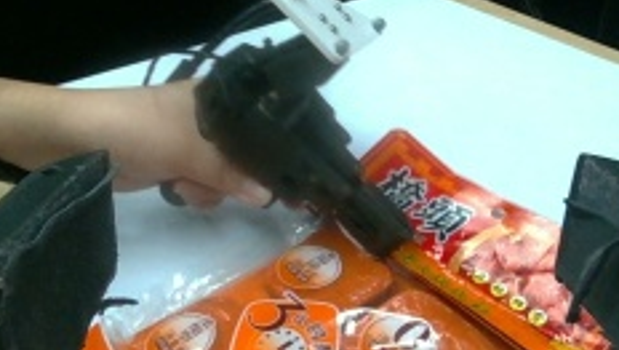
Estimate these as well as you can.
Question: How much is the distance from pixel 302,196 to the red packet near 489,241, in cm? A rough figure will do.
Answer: around 11 cm

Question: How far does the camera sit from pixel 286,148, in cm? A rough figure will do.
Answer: around 30 cm

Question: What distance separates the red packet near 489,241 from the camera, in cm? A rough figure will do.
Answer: around 33 cm

